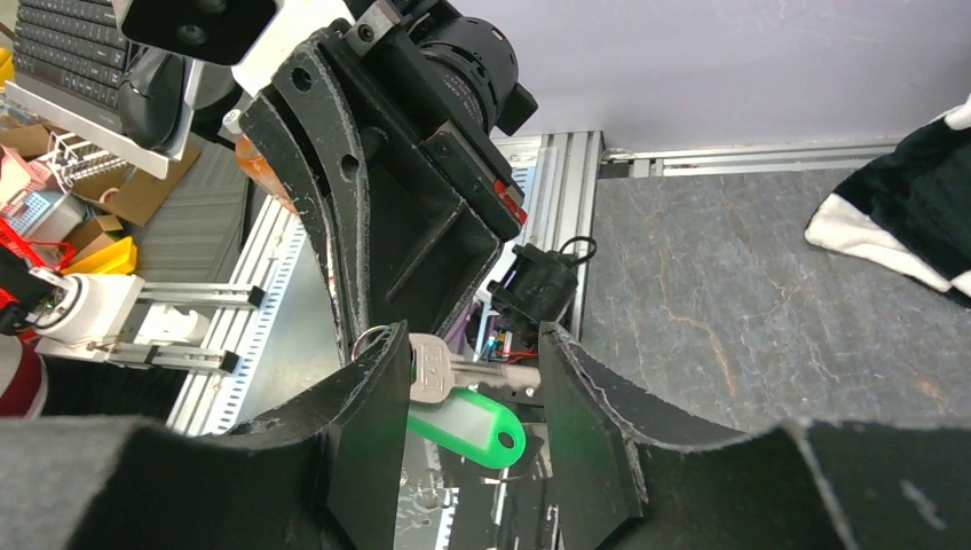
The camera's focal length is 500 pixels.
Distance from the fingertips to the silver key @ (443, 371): 1.7 centimeters.
